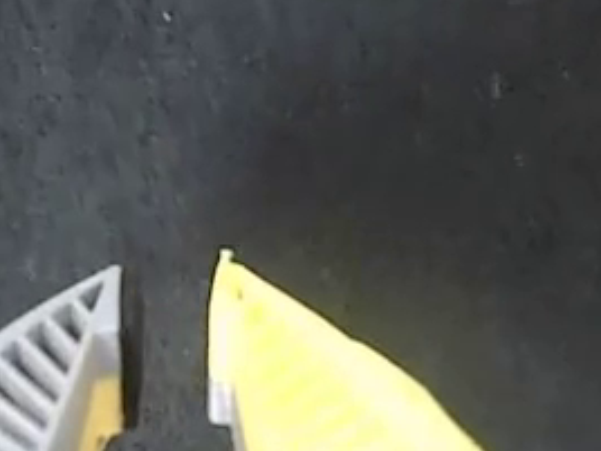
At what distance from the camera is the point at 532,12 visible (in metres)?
0.143

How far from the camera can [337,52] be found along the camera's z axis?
0.142 meters

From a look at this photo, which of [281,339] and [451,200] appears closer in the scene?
[281,339]

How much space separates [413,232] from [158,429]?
0.048 meters

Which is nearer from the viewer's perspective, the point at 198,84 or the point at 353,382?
the point at 353,382

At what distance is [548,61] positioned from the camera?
14.5cm

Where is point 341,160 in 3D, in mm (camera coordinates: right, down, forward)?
(6, -9, 146)

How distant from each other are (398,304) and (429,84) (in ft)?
0.105

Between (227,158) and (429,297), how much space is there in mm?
35

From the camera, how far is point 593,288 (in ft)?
0.501

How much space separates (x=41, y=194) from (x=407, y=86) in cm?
5.4

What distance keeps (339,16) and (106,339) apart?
0.057 metres

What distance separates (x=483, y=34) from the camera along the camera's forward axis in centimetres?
14.3

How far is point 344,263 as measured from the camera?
0.491 ft

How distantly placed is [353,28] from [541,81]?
27 millimetres

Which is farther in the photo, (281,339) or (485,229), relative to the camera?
(485,229)

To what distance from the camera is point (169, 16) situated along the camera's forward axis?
5.50 inches

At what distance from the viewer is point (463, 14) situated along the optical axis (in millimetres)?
142

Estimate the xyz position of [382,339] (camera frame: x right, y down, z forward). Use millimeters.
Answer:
(12, 17, 153)

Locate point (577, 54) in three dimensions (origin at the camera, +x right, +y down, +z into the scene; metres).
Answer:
(0.038, -0.024, 0.145)

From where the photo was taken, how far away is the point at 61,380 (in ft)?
0.346
